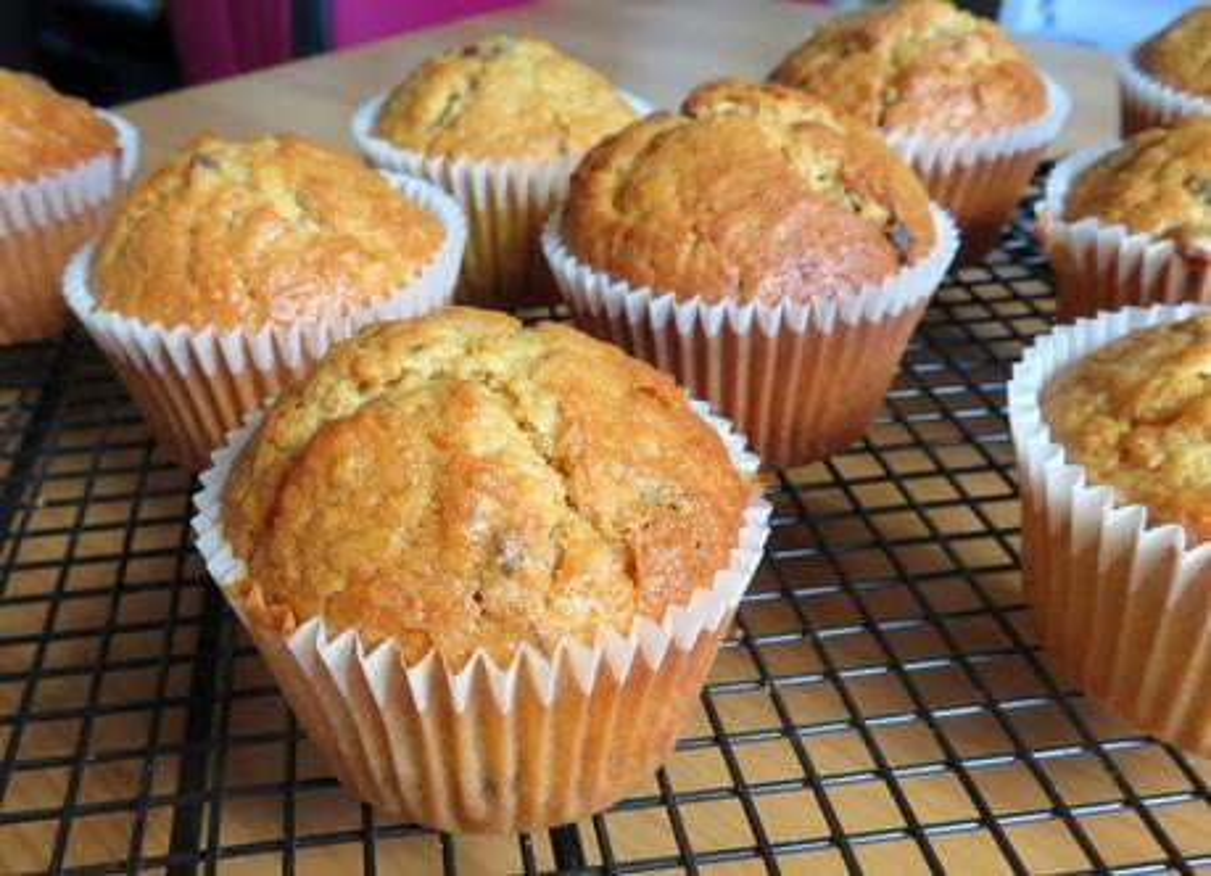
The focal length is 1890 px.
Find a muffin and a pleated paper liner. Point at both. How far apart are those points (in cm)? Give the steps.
Muffin: pixel (486, 563), depth ≈ 23.1 cm
Pleated paper liner: pixel (489, 705), depth ≈ 22.9 cm
Difference across the image ≈ 1.7 cm
Depth difference = 23.1 - 22.9 = 0.2 cm
Total distance = √(difference across the image² + depth difference²) = √(1.7² + 0.2²) = 1.7 cm
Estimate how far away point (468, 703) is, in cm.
22.9
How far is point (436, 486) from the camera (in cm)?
23.5
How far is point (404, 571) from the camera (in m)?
0.230
